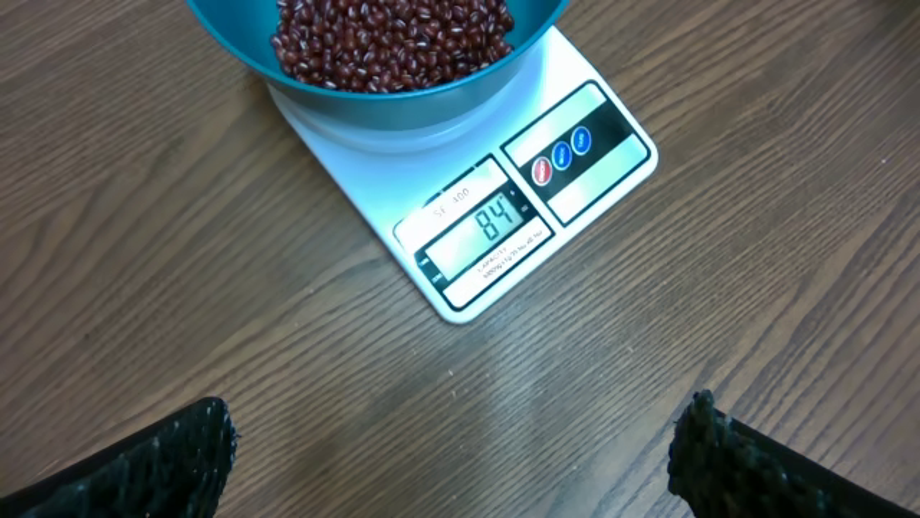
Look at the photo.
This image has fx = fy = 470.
Lateral shift needed to align the end effector with the scale seen at (477,189)?
Answer: Right 0.009 m
How far forward of the tool tip is the display seen at (493,220), along the tool axis?
A) 0.109 m B) 0.160 m
Answer: B)
Along the approach axis only, how far from the fingertips to the scale seen at (477,189)?
A) 0.168 m B) 0.093 m
Answer: A)
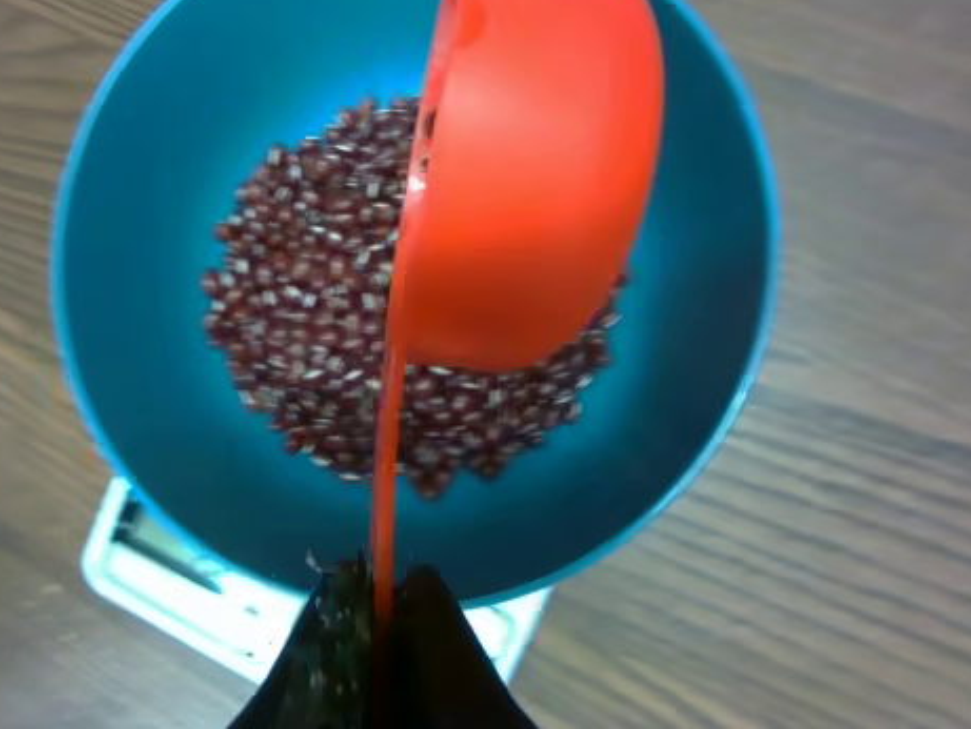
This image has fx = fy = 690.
Lateral shift needed to align the end effector with the bowl seen at (268,45)?
A) left 0.038 m B) right 0.038 m
Answer: A)
How far forward of the tool tip is the bowl seen at (268,45), along the tool axis?
A) 0.082 m B) 0.049 m C) 0.138 m D) 0.029 m
Answer: C)
Along the approach axis only, how far from the fingertips to the scale seen at (156,574)?
A) 0.422 m B) 0.221 m C) 0.806 m D) 0.116 m
Answer: D)
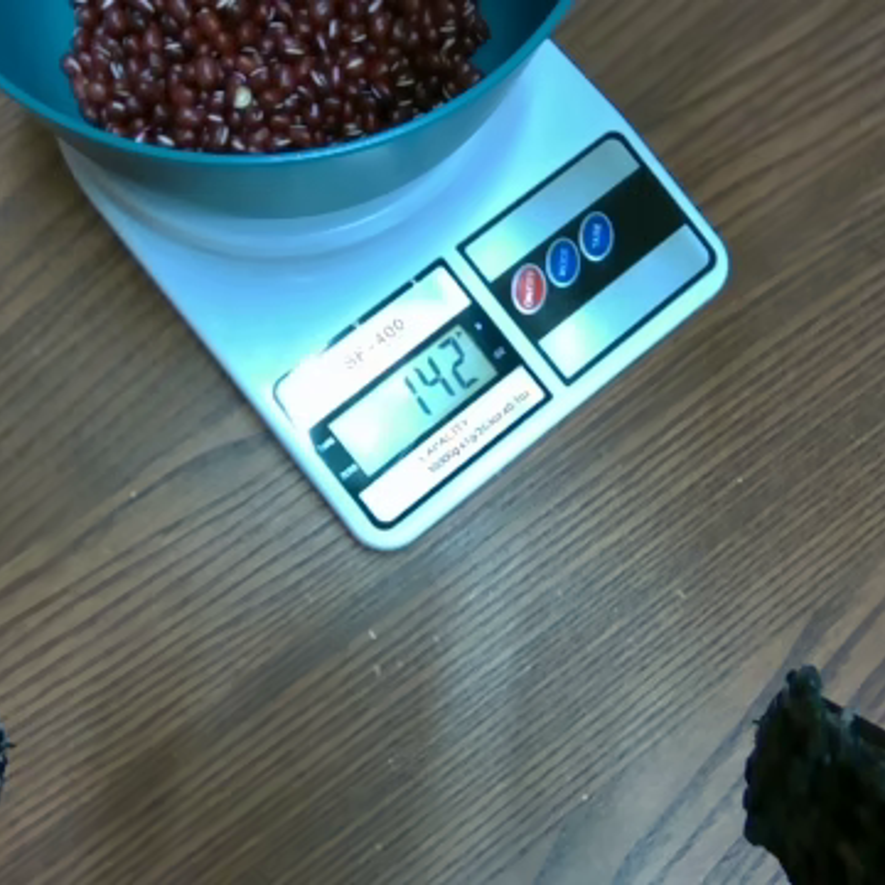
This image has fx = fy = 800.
Lateral shift needed to align the end effector with the display seen at (419,394)?
Answer: Right 0.009 m
How far forward of the tool tip is the white scale seen at (419,320), along the tool axis?
A) 0.167 m B) 0.537 m C) 0.300 m
Answer: A)
Along the approach axis only, how far from the fingertips to the display seen at (419,394)?
A) 0.155 m B) 0.231 m C) 0.343 m
Answer: A)
